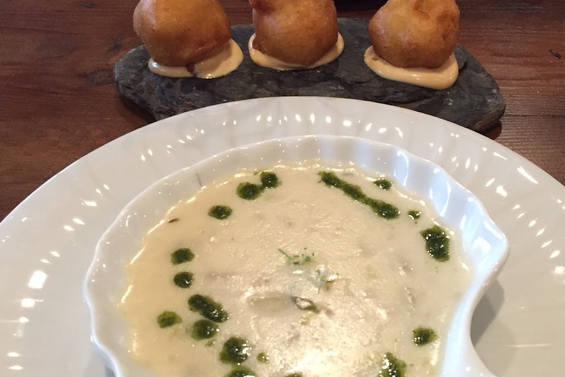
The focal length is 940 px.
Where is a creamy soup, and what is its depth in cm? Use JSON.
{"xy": [295, 292], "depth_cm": 44.2}
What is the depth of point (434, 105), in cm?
57.4
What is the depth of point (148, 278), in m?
0.440
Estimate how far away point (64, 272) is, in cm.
44.8
